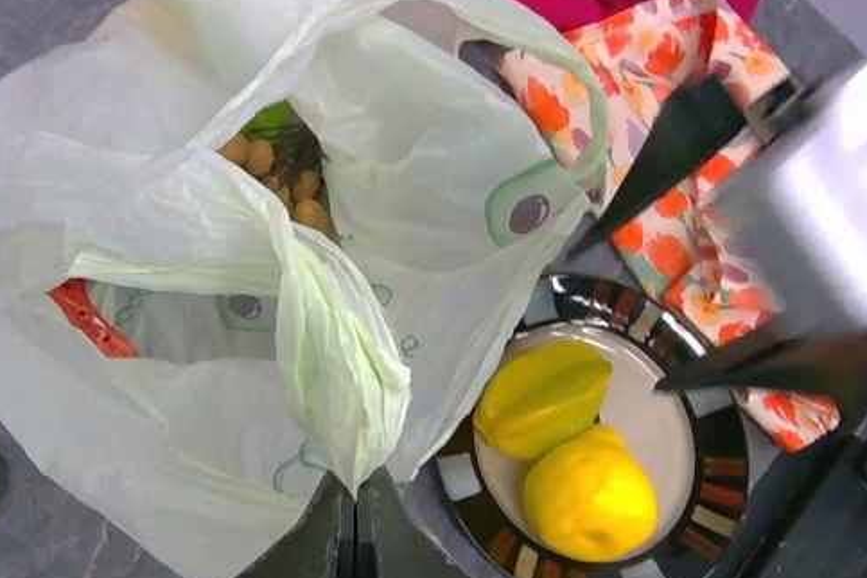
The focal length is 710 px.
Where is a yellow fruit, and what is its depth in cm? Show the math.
Position in the image: (544, 397)
Endpoints: (482, 434), (606, 362)
Size in the image = √((606 − 482)² + (434 − 362)²) = 143 px
Actual size ≈ 9.0 cm
Depth = focal length × actual size ÷ size in the image = 710 × 9.0 ÷ 143 = 44.7 cm
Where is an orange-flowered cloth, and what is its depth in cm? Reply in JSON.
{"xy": [645, 49], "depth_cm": 56.7}
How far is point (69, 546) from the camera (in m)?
0.387
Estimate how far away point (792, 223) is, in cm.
14.1
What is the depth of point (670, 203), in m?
0.530
